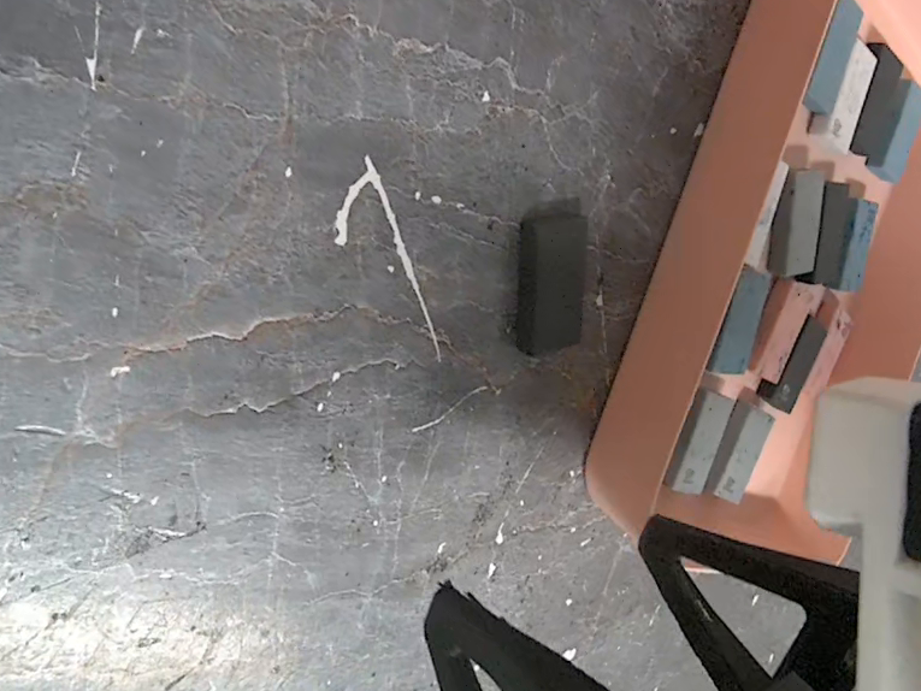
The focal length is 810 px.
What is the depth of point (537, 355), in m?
0.288
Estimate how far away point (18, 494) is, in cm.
19.6
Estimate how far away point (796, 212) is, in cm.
35.3
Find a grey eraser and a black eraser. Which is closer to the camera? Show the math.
Grey eraser: pixel (703, 465), depth ~ 36.6 cm
Black eraser: pixel (550, 259), depth ~ 27.9 cm
Comparison: 27.9 < 36.6
Answer: black eraser
